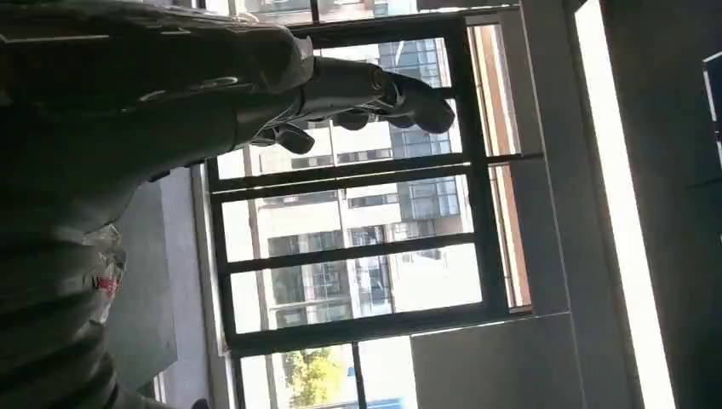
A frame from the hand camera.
- range to the surface at (478, 43): 6.2 feet
- lens-to-surface at (563, 329) distance: 5.8 feet
- the surface at (478, 43)–the surface at (284, 170) distance: 3.9 feet
- viewer distance to the surface at (278, 169): 6.0 feet
